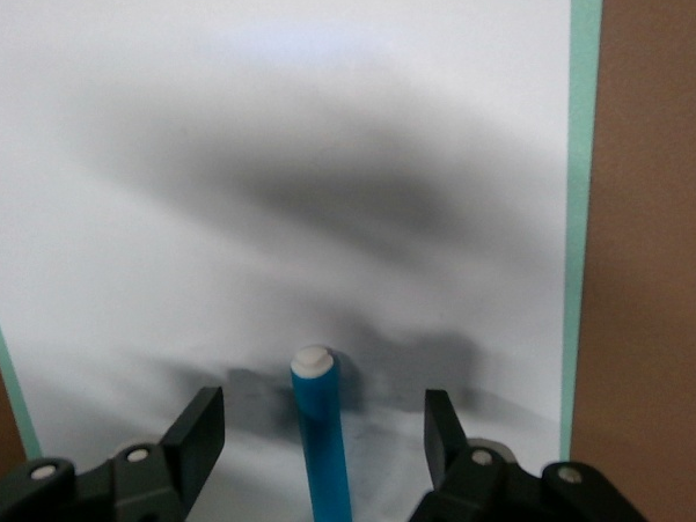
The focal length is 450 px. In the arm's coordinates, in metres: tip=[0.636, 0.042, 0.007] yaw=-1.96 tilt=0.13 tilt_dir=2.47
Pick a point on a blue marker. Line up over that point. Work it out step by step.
Blue marker: pixel (321, 446)
Going straight down, the gripper lands at: (327, 409)
Gap right in the picture ≈ -0.003 m
Gap up in the picture ≈ -0.013 m
Picture right, in the arm's axes = (cos(yaw), sin(yaw)) = (cos(-1.96), sin(-1.96)) = (-0.379, -0.925)
Picture up, in the arm's axes = (-sin(yaw), cos(yaw)) = (0.925, -0.379)
Move = gap right × picture right + gap up × picture up = -0.003 × (-0.379, -0.925) + (-0.013) × (0.925, -0.379) = (-0.011, 0.008) m
Goal = tip + move = (0.636, 0.042) + (-0.011, 0.008) = (0.625, 0.050) m
Length of the move = √((-0.011)² + 0.008²) = 0.014 m
Lined up to begin with (within 0.02 m)? 0.014 < 0.02, so yes
